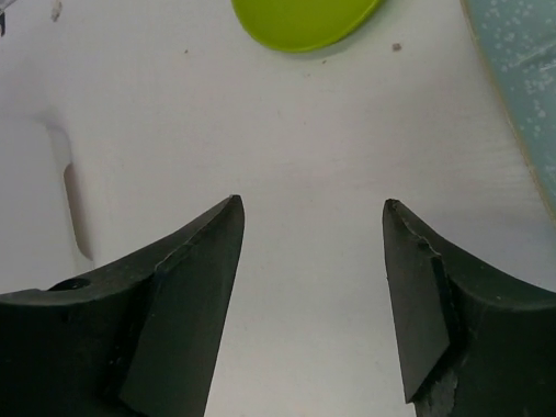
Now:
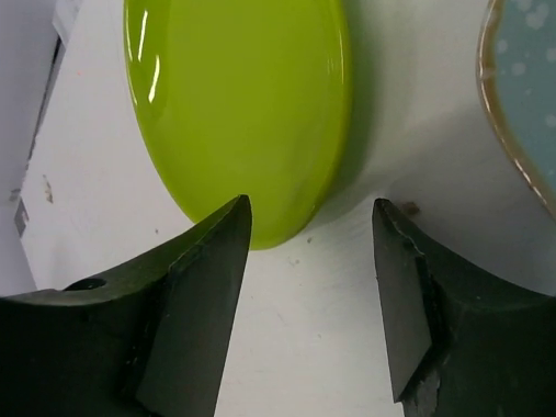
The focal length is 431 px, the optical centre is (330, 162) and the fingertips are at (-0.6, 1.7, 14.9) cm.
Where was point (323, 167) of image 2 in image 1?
[355, 14]
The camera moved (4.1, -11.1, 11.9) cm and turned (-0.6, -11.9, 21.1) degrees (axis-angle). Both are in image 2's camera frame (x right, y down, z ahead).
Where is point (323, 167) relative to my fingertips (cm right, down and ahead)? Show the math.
Same point in image 1: (355, 14)
Lens distortion: small
Corrected for the turn = (355, 14) rotated by (0.6, 11.9, -21.1) degrees = (387, -10)
Disparity in y = -10 − 167 = -177 px
Pixels from centre = -10 − 162 = -172 px
Depth = (focal length × move down − pixels from centre × move ahead) ÷ disparity = (431 × (-11.1) − (-172) × 11.9) ÷ (-177) = (-4784.1 − (-2046.8)) ÷ (-177) = -2737.3 ÷ (-177) = 15.5 cm
Right of the camera = (x − centre x) × depth ÷ focal length = (323 − 330) × 15.5 ÷ 431 = -0.3 cm
Down from the camera = (y − centre y) × depth ÷ focal length = (167 − 162) × 15.5 ÷ 431 = 0.2 cm
From the fingertips = (right, down, depth) − fingertips = (-0.3, 0.2, 15.5) − (-0.6, 1.7, 14.9) = (0.3, -1.5, 0.6) cm
Would the fingertips close on that exact spot? maybe
